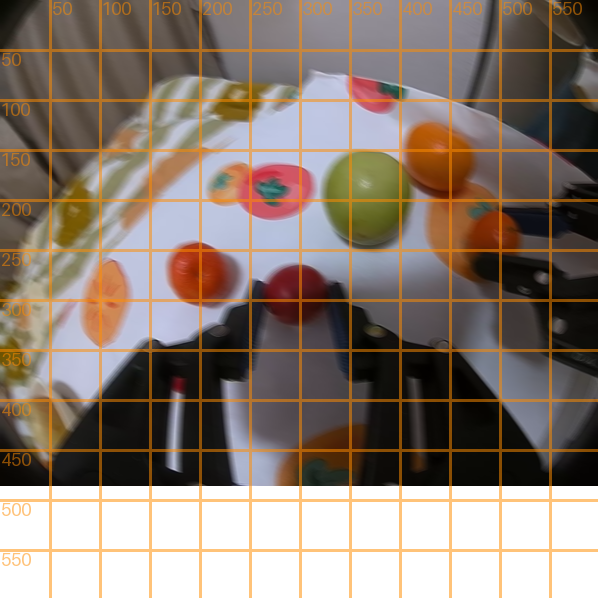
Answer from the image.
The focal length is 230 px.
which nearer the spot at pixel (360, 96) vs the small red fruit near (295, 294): The small red fruit near (295, 294).
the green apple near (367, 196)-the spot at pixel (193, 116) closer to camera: The green apple near (367, 196).
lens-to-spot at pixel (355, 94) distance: 0.22 m.
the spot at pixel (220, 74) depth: 1.01 m.
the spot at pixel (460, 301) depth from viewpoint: 0.11 m.
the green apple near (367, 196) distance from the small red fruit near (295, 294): 0.06 m.
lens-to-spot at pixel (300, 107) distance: 0.24 m.
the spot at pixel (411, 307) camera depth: 0.12 m.
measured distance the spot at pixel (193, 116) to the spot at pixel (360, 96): 0.68 m.
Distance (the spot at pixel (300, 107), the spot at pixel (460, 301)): 0.25 m.
